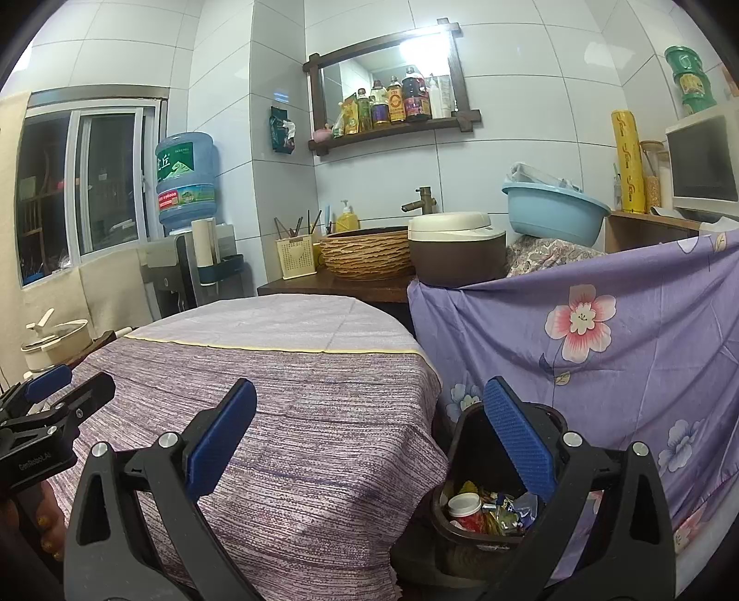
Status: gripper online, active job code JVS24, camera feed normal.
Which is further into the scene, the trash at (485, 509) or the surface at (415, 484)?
trash at (485, 509)
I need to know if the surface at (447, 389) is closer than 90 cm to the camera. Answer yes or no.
yes
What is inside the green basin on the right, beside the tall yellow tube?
The basin is blue, not green; a clear plastic bag seems to be in it.
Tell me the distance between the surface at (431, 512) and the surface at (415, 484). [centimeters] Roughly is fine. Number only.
10
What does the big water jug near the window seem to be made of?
Clear blue plastic
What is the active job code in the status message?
The active job code is JVS24.
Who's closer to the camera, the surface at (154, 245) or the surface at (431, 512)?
surface at (431, 512)
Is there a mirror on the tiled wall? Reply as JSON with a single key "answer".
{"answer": "yes"}
